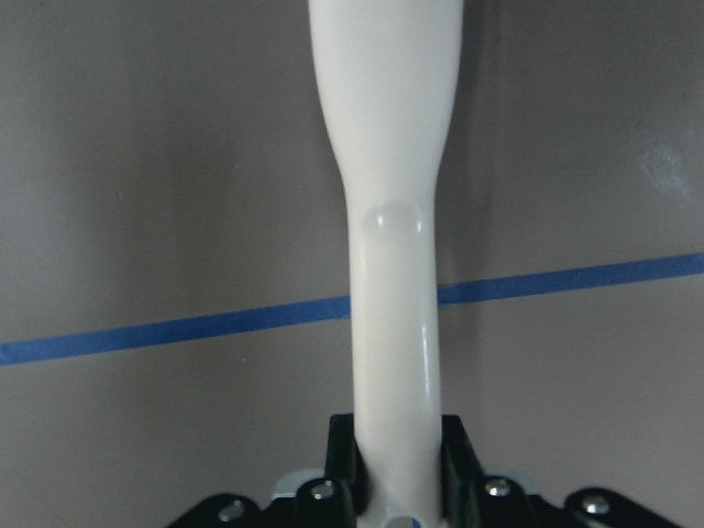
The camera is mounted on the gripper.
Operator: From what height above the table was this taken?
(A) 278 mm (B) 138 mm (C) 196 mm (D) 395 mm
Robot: C
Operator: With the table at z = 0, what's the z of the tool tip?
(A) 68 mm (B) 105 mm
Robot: A
